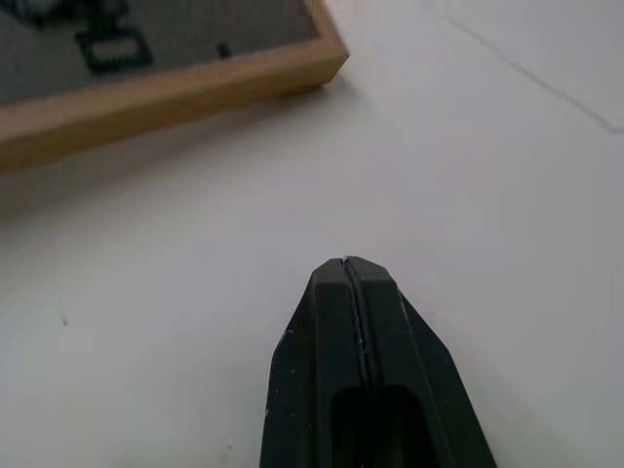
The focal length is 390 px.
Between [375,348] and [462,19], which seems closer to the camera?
[375,348]

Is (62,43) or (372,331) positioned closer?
(372,331)

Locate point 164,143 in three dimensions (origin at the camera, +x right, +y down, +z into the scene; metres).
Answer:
(-0.047, -0.030, 0.126)

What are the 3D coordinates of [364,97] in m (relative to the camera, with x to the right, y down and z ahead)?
(0.023, -0.054, 0.152)

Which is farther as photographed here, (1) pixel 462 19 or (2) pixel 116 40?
(1) pixel 462 19

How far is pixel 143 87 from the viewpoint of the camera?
4.44 inches

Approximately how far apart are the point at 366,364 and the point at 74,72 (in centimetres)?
11.1

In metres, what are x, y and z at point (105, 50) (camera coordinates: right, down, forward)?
(-0.060, -0.055, 0.114)

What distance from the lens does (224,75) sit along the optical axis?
0.397 ft

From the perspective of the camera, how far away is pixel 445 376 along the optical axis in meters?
0.062

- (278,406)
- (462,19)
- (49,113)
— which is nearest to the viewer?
(278,406)

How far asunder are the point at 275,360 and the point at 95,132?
0.090 metres

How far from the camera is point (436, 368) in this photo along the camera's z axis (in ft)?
0.207

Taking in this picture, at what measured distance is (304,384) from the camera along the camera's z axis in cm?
6.1

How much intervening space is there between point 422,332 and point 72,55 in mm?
121

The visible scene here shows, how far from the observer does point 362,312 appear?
69 mm

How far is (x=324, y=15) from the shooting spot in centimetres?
13.9

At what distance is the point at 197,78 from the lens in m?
0.118

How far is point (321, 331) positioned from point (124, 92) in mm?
92

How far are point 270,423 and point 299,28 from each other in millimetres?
127

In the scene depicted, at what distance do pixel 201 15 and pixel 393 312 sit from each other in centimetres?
11.7

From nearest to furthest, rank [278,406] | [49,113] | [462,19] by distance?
[278,406]
[49,113]
[462,19]

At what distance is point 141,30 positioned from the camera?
0.120 metres
